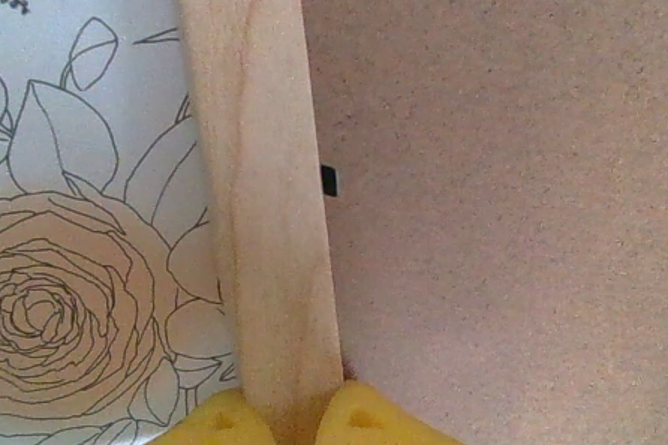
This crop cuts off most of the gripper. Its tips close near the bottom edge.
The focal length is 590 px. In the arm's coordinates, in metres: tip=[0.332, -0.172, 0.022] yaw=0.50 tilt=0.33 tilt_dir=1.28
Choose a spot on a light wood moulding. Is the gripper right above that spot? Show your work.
Light wood moulding: pixel (252, 150)
Where the gripper would land: (285, 398)
Gap right in the picture ≈ -0.006 m
Gap up in the picture ≈ 0.045 m
Picture right, in the arm's axes = (cos(yaw), sin(yaw)) = (cos(0.50), sin(0.50)) = (0.878, 0.479)
Picture up, in the arm's axes = (-sin(yaw), cos(yaw)) = (-0.479, 0.878)
Move = gap right × picture right + gap up × picture up = -0.006 × (0.878, 0.479) + 0.045 × (-0.479, 0.878) = (-0.027, 0.037) m
Goal = tip + move = (0.332, -0.172) + (-0.027, 0.037) = (0.305, -0.135) m
Distance to move = √((-0.027)² + 0.037²) = 0.046 m
Lined up (within 0.02 m)? 0.046 ≥ 0.02, so no
